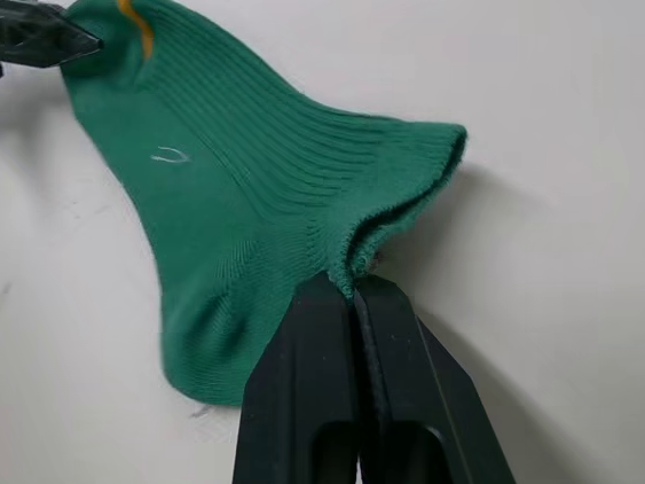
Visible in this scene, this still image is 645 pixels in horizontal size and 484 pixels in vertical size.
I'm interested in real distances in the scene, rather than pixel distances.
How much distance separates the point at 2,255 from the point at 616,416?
0.214 metres

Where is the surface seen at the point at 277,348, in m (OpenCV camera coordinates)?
(-0.007, 0.016, 0.068)

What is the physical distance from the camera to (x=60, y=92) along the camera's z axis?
0.231m

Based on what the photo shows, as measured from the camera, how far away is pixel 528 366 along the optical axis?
94 millimetres

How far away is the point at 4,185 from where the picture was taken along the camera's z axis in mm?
207

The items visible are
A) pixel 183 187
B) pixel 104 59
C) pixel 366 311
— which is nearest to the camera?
pixel 366 311

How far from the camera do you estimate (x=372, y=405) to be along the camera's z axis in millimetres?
63

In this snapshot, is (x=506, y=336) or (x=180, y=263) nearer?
(x=506, y=336)

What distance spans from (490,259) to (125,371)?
0.343 feet

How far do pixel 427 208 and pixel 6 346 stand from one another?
0.151m

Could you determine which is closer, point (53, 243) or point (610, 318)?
point (610, 318)

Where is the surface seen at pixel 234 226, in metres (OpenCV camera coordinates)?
(-0.028, -0.005, 0.141)

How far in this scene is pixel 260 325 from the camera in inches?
4.66

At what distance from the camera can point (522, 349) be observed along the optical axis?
9.5 centimetres

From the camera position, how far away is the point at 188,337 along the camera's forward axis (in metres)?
0.122

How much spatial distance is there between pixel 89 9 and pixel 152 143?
8.2 cm

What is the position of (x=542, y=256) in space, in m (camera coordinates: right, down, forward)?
(0.050, 0.003, 0.102)

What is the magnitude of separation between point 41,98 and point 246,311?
0.201 m

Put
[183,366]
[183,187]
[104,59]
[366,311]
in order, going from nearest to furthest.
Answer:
[366,311]
[183,366]
[183,187]
[104,59]

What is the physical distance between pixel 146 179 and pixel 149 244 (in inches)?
1.20

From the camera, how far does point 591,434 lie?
8.5 centimetres

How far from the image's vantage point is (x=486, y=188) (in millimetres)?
112

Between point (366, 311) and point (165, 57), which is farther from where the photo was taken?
point (165, 57)
